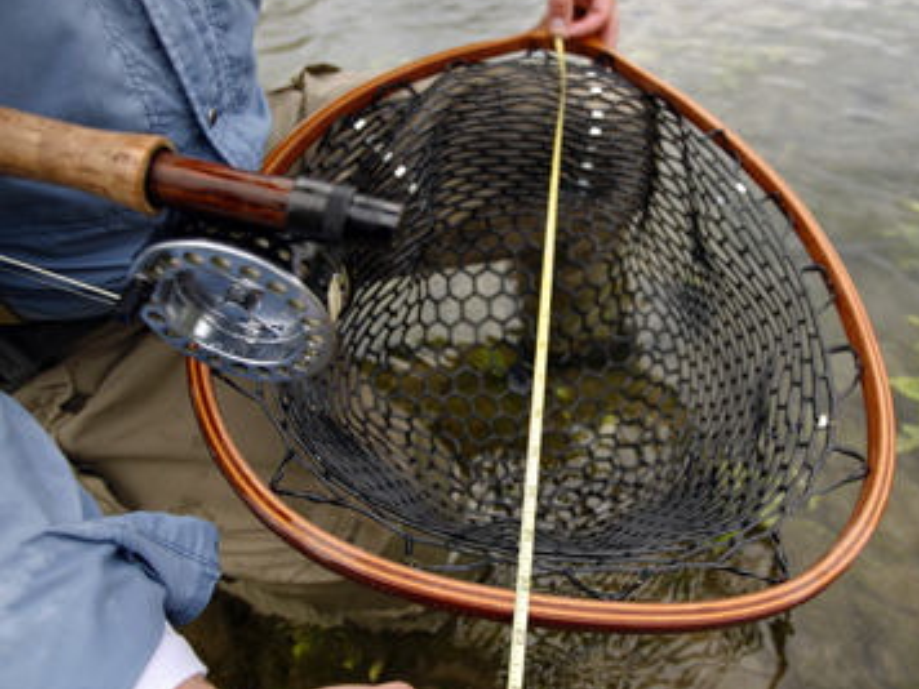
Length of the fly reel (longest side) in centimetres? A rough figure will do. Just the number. 8
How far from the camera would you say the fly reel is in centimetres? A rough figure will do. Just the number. 39
